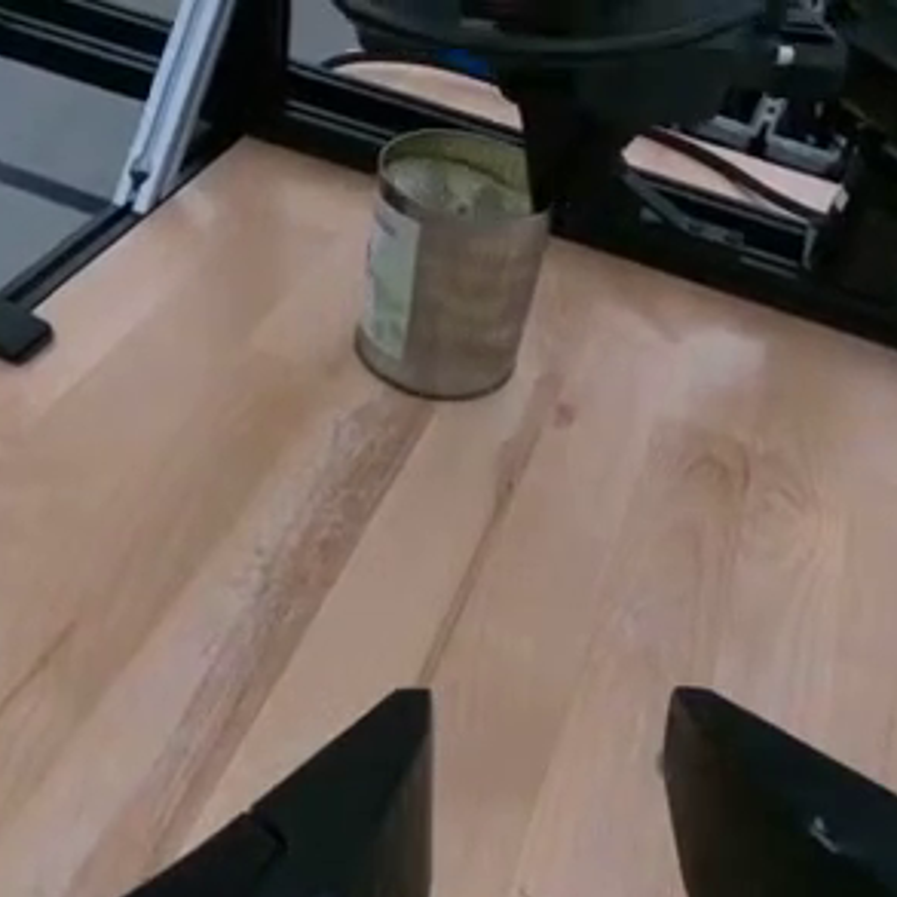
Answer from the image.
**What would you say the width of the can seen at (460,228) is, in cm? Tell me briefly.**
Around 7.2 centimeters across.

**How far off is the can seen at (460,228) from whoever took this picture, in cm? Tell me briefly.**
39.3 centimeters from the camera.

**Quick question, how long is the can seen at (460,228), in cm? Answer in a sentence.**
I make the can seen at (460,228) about 11.1 centimeters.

